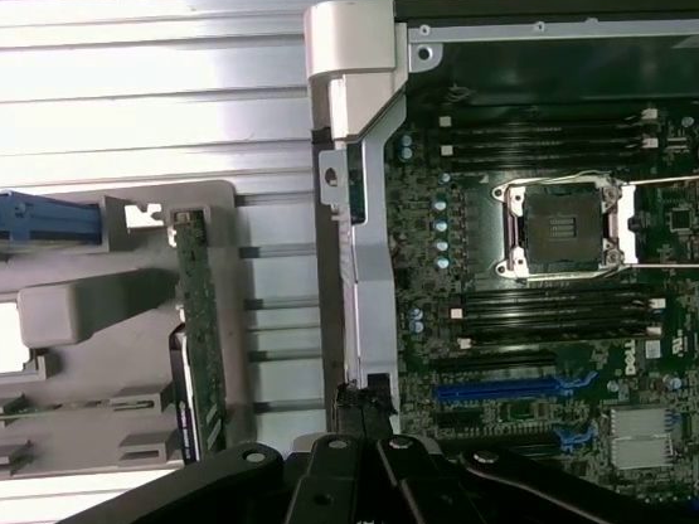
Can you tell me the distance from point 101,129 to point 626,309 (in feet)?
1.359

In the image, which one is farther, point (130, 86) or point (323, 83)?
point (130, 86)

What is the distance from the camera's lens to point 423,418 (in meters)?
0.369

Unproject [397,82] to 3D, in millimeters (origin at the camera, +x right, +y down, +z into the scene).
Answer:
(20, -77, 210)

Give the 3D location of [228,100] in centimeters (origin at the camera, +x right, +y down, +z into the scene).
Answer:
(-9.1, -12.2, 36.9)

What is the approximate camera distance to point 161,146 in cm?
36.8

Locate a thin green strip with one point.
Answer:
(199,324)

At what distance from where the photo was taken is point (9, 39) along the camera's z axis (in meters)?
0.360

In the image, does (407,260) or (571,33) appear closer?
(571,33)

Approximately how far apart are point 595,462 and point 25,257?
1.484 feet

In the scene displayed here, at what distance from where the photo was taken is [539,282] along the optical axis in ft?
1.205

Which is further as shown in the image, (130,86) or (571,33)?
(130,86)

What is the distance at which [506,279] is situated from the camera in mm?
367

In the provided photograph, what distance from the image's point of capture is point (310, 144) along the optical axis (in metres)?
0.374

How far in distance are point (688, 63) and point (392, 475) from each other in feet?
0.990

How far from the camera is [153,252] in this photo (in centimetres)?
36.4

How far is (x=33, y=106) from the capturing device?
1.189ft

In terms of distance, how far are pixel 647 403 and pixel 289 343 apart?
0.275m
